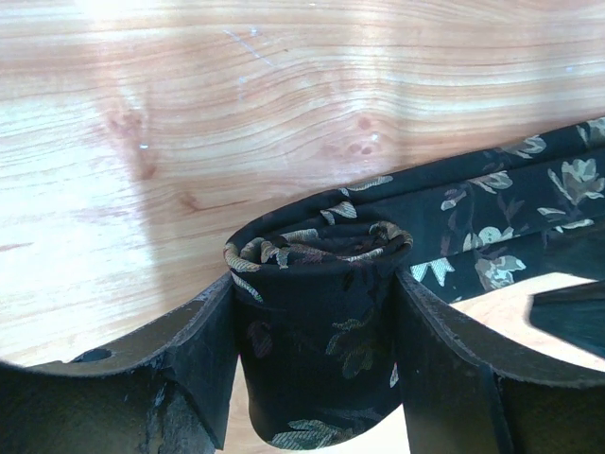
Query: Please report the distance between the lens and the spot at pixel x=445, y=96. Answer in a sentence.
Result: It's roughly 7.0 in from the lens.
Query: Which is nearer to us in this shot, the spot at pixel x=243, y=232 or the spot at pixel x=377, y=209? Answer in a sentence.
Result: I'd say the spot at pixel x=243, y=232.
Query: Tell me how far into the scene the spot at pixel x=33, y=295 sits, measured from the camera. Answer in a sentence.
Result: I'd estimate 6.1 in.
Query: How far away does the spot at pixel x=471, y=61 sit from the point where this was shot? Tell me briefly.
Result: Estimated at 7.0 in.
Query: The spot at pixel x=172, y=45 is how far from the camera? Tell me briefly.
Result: Close to 5.9 in.
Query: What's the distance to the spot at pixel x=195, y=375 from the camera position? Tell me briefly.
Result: Approximately 3.5 in.
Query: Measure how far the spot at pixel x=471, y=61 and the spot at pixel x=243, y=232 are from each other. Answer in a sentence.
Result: That's roughly 4.9 in.
